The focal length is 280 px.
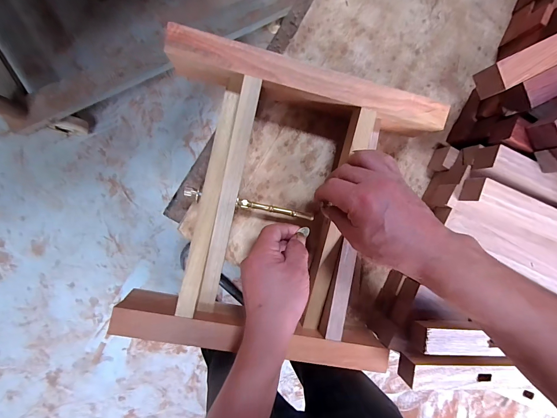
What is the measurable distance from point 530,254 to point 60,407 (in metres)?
1.436

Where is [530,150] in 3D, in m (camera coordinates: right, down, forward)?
(0.305, -0.071, 0.337)

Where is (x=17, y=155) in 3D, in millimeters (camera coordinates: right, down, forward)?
(-894, -184, 952)

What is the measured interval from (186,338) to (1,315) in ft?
3.566

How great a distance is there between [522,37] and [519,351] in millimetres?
423

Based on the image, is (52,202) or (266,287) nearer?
(266,287)

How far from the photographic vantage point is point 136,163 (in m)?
1.015

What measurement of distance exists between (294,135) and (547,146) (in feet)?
0.965

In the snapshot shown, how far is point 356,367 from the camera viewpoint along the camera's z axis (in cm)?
33.8

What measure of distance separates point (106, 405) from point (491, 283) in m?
1.310

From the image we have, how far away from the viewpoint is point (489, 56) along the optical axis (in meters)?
0.423

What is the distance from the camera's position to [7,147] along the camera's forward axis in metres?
0.950

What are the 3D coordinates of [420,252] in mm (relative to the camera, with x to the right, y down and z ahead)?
(122, 38, 239)

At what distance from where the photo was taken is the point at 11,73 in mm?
780

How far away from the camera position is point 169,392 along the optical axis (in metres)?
1.045

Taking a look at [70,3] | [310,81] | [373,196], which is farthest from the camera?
[70,3]

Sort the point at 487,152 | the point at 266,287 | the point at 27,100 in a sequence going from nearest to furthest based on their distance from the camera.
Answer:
the point at 266,287 → the point at 487,152 → the point at 27,100

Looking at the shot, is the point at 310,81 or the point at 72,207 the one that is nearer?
the point at 310,81

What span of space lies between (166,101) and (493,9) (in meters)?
0.951

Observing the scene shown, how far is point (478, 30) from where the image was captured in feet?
1.368

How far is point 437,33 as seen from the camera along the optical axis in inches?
15.90

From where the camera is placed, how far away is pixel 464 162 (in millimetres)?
369

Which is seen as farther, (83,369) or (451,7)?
(83,369)
